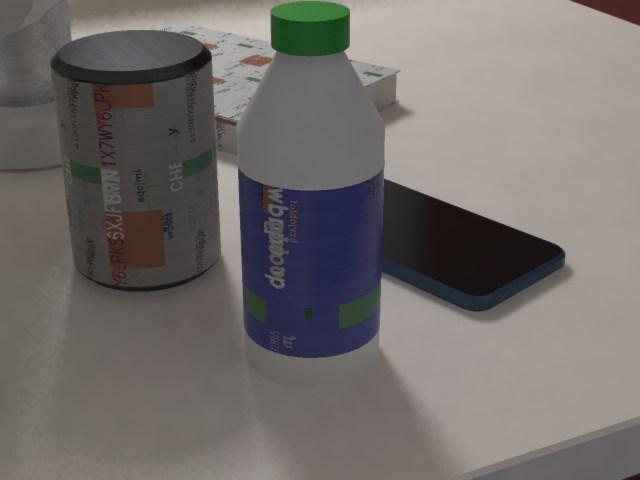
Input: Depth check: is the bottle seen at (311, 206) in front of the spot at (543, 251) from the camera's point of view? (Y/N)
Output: Y
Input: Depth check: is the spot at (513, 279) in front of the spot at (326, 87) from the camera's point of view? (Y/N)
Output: N
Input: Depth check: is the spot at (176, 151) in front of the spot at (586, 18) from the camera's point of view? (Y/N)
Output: Y
